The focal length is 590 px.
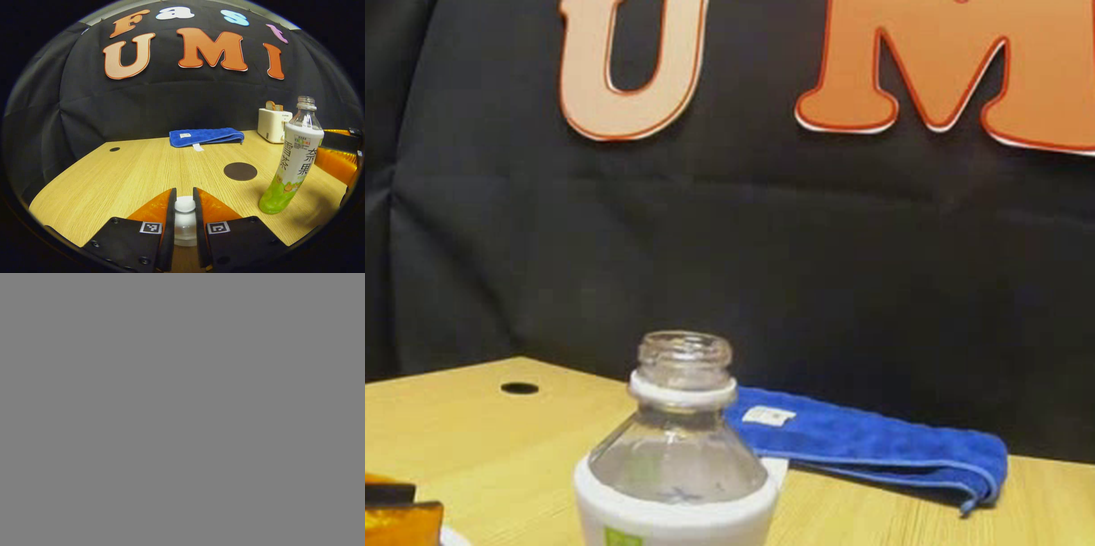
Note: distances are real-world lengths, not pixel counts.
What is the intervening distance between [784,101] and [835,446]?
1.231 feet

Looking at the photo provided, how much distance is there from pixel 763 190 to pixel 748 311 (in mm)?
143

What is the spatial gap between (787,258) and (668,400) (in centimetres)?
43.4

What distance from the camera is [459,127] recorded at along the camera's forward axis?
75.8 cm

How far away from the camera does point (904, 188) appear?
49.0 cm

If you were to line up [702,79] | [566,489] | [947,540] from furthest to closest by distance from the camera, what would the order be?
[702,79] > [566,489] > [947,540]

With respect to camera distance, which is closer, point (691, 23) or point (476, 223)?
point (691, 23)

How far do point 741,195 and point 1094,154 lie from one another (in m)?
0.342

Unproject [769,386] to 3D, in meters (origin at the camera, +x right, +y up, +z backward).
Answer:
(0.042, -0.135, -0.584)

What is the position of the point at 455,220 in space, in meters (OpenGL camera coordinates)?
(-0.406, 0.095, -0.769)

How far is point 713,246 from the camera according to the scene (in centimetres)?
60.1

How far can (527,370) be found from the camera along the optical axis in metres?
0.726

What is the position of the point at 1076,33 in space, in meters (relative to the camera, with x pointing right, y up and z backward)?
(0.294, 0.248, -0.388)

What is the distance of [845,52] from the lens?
0.499m

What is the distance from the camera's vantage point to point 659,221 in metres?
0.634

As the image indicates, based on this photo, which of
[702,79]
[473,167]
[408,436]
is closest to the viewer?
[408,436]

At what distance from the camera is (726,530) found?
0.411 ft

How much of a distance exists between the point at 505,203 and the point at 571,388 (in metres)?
0.312

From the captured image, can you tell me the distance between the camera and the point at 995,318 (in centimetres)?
46.3

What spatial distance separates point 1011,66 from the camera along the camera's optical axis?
0.422m

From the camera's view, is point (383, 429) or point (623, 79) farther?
point (623, 79)

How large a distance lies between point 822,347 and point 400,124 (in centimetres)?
77.1

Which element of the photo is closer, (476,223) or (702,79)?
(702,79)
